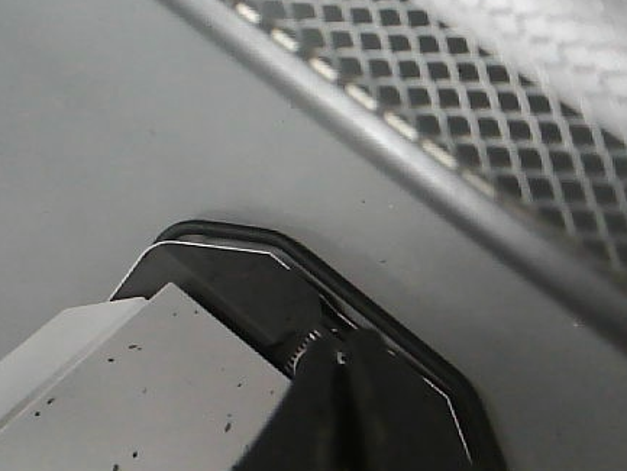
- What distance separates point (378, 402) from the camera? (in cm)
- Roughly 9.1 cm from the viewpoint.
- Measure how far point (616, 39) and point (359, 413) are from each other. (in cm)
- I'd say 13.2 cm.
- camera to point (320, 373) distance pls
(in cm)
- The camera is 9.9 cm from point (320, 373).
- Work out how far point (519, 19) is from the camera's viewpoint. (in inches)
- Estimated at 7.1 in.
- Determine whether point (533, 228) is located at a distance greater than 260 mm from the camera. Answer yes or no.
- No
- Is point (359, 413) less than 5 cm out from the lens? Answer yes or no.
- No
